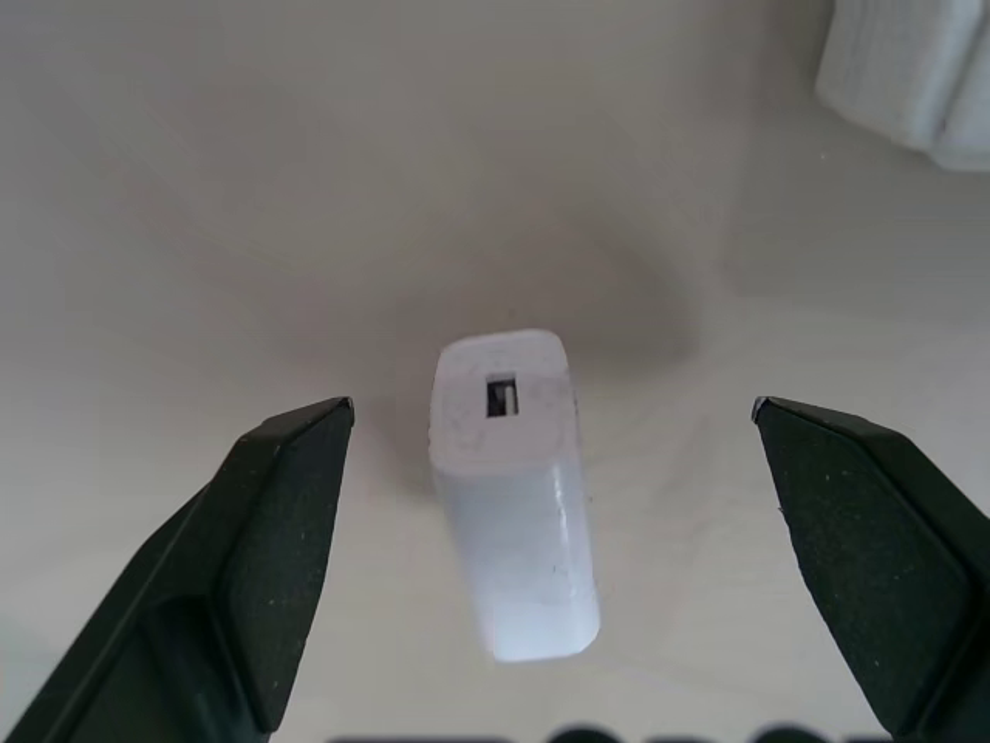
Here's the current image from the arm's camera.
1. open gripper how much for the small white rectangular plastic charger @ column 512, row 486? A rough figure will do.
Close to 0.02 m.
